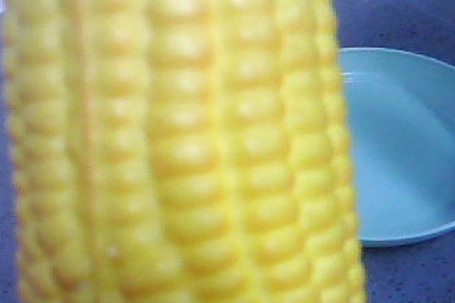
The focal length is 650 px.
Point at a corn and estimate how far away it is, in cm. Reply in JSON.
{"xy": [193, 281], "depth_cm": 7.3}
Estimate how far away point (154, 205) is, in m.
0.074
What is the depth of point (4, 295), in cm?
42.9
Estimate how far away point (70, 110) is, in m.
0.075
